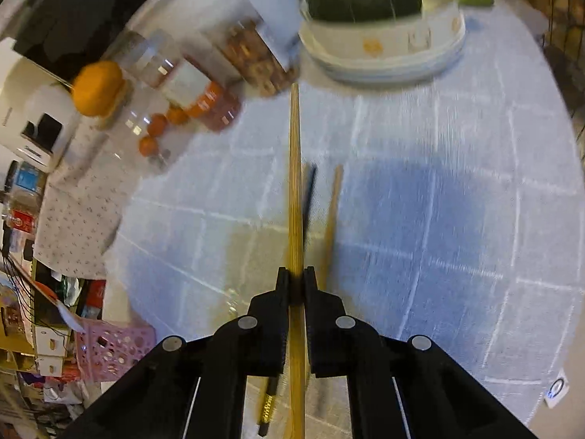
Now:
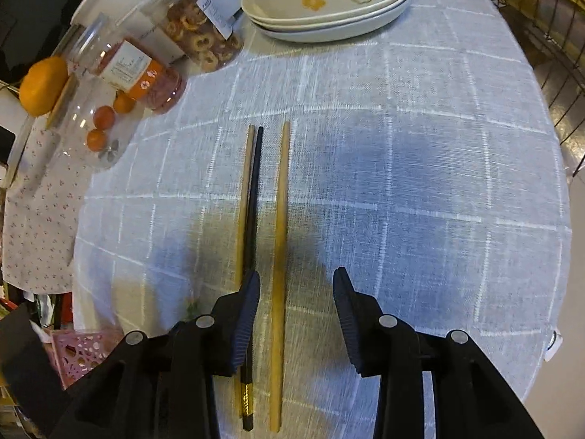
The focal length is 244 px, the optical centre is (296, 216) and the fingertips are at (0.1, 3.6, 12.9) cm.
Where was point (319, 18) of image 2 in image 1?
[376, 63]
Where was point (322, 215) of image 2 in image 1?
[363, 258]
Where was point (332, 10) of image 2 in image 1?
[389, 57]
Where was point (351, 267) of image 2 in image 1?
[382, 308]
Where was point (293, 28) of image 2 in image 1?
[351, 69]
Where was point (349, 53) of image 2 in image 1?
[402, 100]
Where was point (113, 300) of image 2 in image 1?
[150, 301]
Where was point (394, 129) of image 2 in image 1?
[437, 183]
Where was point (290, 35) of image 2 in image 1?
[347, 76]
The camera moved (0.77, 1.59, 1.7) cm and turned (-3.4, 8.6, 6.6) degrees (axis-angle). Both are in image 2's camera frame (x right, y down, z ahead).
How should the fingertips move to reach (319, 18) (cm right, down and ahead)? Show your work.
Same point in image 1: (376, 63)
Lens distortion: too large to triangulate
Depth ≈ 14.0 cm
Right of the camera ≈ 1.7 cm
Down from the camera ≈ -15.0 cm
Offset = (right, down, depth) − fingertips = (1.7, -15.0, 14.0) − (0.1, 3.6, 12.9) = (1.6, -18.6, 1.1) cm
Is that point where the fingertips would close? no
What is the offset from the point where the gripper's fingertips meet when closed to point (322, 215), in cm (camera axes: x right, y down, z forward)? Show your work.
Same point in image 1: (363, 258)
Lens distortion: small
With the camera's turn undone = (363, 258) rotated by (3.4, -8.6, -6.6) degrees = (328, 237)
Parallax in y = 237 − 215 = 22 px
Pixels from centre = 237 − 216 = 21 px
Depth = (focal length × move down − pixels from centre × move ahead) ÷ parallax = (244 × 1.59 − 21 × 1.7) ÷ 22 = (387.96 − 35.7) ÷ 22 = 352.26 ÷ 22 = 16.0 cm
Right of the camera = (x − centre x) × depth ÷ focal length = (322 − 296) × 16.0 ÷ 244 = 1.7 cm
Down from the camera = (y − centre y) × depth ÷ focal length = (215 − 216) × 16.0 ÷ 244 = -0.1 cm
Offset = (right, down, depth) − fingertips = (1.7, -0.1, 16.0) − (0.1, 3.6, 12.9) = (1.6, -3.7, 3.1) cm
Is that point where the fingertips would close? no
